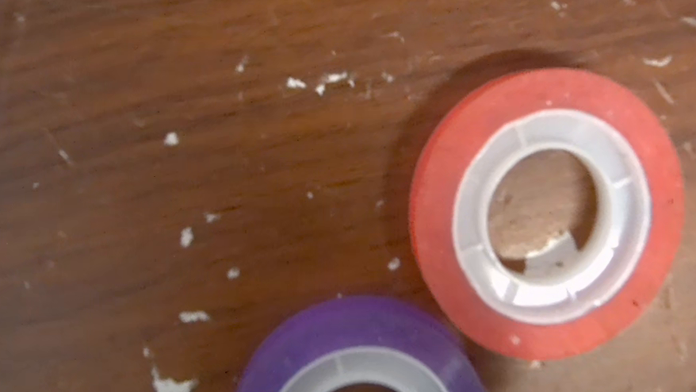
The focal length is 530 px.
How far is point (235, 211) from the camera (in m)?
0.103
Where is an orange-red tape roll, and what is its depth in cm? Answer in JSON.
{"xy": [540, 316], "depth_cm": 10.6}
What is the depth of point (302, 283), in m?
0.106
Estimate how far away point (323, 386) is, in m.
0.102
